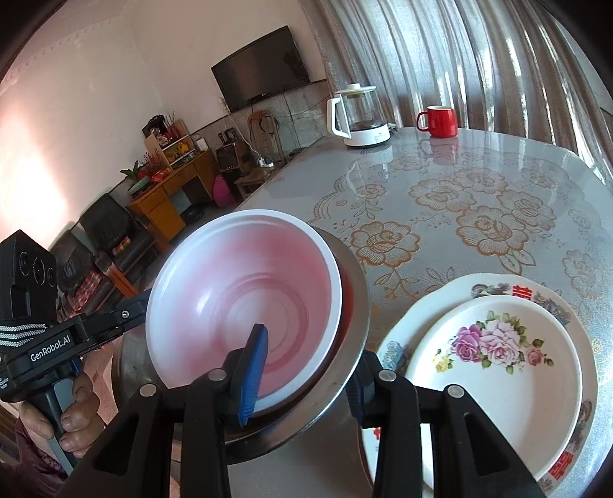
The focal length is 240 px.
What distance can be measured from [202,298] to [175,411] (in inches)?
3.61

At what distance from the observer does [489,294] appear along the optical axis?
0.478ft

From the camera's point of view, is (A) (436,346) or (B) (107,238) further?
(B) (107,238)

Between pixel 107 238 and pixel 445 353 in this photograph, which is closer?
pixel 445 353

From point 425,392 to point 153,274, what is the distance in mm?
2683

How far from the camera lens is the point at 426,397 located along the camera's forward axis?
66mm

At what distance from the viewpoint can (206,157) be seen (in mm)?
2522

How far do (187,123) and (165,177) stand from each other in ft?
2.732

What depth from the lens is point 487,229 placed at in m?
0.236

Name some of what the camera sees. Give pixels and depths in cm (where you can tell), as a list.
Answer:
- large scalloped plate (498, 285): 14.4 cm
- wooden sideboard (165, 201): 226.2 cm
- smaller rose-painted plate (498, 367)
- red bowl (245, 299): 15.0 cm

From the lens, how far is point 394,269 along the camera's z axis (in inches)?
9.68

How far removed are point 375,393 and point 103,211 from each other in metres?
2.950

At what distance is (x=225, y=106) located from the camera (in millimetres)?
2010

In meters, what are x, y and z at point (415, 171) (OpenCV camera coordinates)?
(0.222, -0.188, 0.394)

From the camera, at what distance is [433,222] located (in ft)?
0.913

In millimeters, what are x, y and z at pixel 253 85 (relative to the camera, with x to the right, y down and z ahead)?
(-455, -1721, 1704)

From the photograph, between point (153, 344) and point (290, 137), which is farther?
point (290, 137)

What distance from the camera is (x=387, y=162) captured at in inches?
17.92
